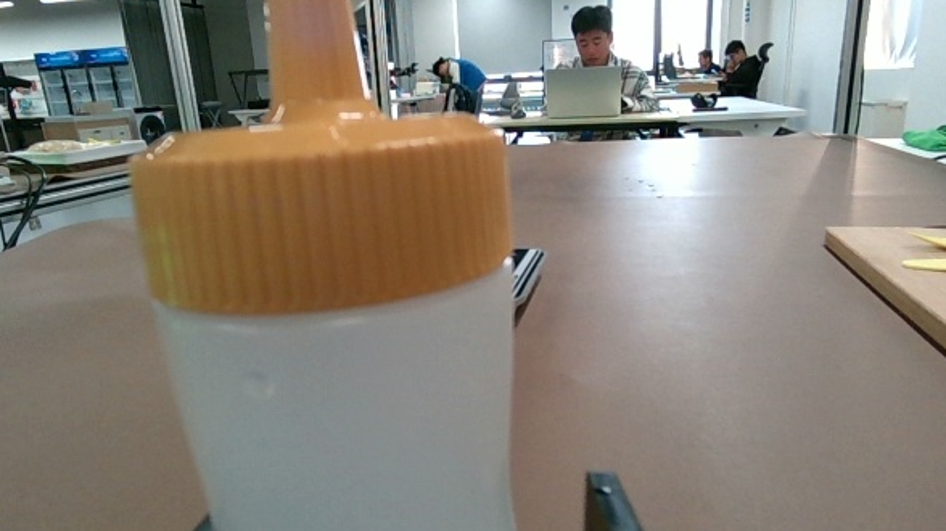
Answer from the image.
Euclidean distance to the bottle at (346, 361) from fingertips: 9.5 centimetres
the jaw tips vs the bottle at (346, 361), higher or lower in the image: lower
